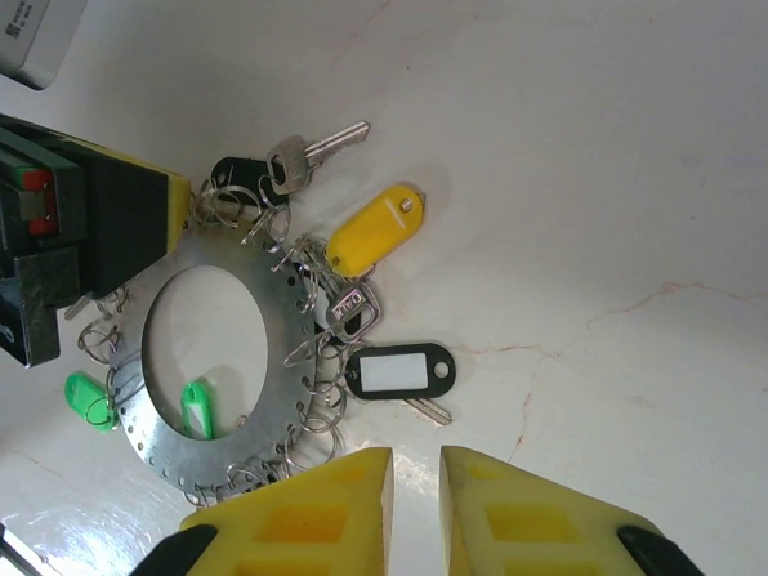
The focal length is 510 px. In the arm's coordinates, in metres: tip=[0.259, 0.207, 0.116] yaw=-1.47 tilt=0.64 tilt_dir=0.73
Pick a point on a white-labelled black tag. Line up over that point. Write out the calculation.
White-labelled black tag: at (400, 371)
Where the gripper would land: (526, 392)
Error right in the picture ≈ -0.052 m
Error up in the picture ≈ 0.005 m
Picture right, in the arm's axes = (cos(yaw), sin(yaw)) = (cos(-1.47), sin(-1.47)) = (0.101, -0.995)
Picture up, in the arm's axes = (-sin(yaw), cos(yaw)) = (0.995, 0.101)
Move = error right × picture right + error up × picture up = -0.052 × (0.101, -0.995) + 0.005 × (0.995, 0.101) = (0.000, 0.052) m
Goal = tip + move = (0.259, 0.207) + (0.000, 0.052) = (0.259, 0.259) m
Length of the move = √(0.000² + 0.052²) = 0.052 m
Lined up before the move (within 0.02 m)? 0.052 ≥ 0.02, so no
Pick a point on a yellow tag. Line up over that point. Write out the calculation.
Yellow tag: at (374, 227)
Where the gripper would land: (526, 392)
Error right in the picture ≈ -0.062 m
Error up in the picture ≈ 0.065 m
Picture right, in the arm's axes = (cos(yaw), sin(yaw)) = (cos(-1.47), sin(-1.47)) = (0.101, -0.995)
Picture up, in the arm's axes = (-sin(yaw), cos(yaw)) = (0.995, 0.101)
Move = error right × picture right + error up × picture up = -0.062 × (0.101, -0.995) + 0.065 × (0.995, 0.101) = (0.058, 0.068) m
Goal = tip + move = (0.259, 0.207) + (0.058, 0.068) = (0.317, 0.275) m
Length of the move = √(0.058² + 0.068²) = 0.089 m
Lined up before the move (within 0.02 m)? 0.089 ≥ 0.02, so no
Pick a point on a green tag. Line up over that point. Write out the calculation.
Green tag: at (88, 401)
Where the gripper would land: (526, 392)
Error right in the picture ≈ -0.247 m
Error up in the picture ≈ -0.022 m
Picture right, in the arm's axes = (cos(yaw), sin(yaw)) = (cos(-1.47), sin(-1.47)) = (0.101, -0.995)
Picture up, in the arm's axes = (-sin(yaw), cos(yaw)) = (0.995, 0.101)
Move = error right × picture right + error up × picture up = -0.247 × (0.101, -0.995) + (-0.022) × (0.995, 0.101) = (-0.047, 0.244) m
Goal = tip + move = (0.259, 0.207) + (-0.047, 0.244) = (0.212, 0.451) m
Length of the move = √((-0.047)² + 0.244²) = 0.248 m
Lined up before the move (within 0.02 m)? 0.248 ≥ 0.02, so no
